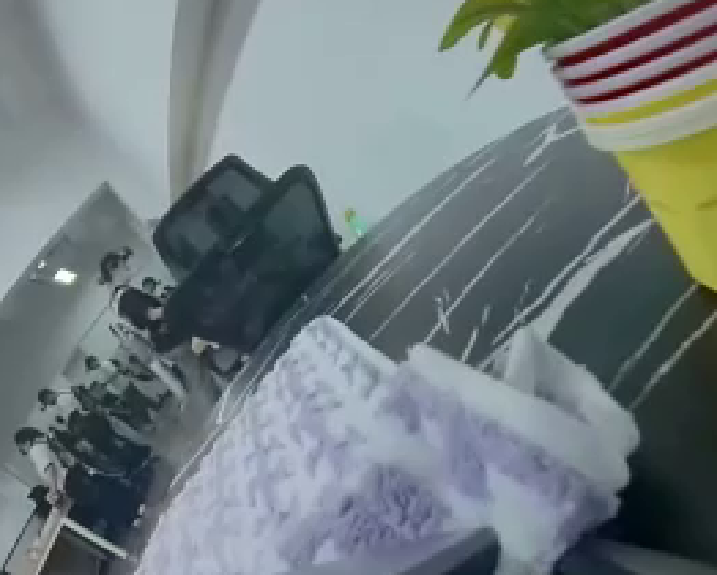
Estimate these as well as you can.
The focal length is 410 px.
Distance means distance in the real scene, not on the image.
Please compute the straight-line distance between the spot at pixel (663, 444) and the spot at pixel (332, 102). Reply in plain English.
It's about 1296 mm.

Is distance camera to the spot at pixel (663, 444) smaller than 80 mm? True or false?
False.

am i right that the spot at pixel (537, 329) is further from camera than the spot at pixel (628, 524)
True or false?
True.

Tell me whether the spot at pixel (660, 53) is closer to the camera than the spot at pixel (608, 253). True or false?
True.

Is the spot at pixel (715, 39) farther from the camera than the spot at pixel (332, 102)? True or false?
False.

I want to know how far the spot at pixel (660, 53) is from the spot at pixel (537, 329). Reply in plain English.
~139 mm

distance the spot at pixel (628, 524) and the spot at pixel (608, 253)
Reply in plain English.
Roughly 141 mm.

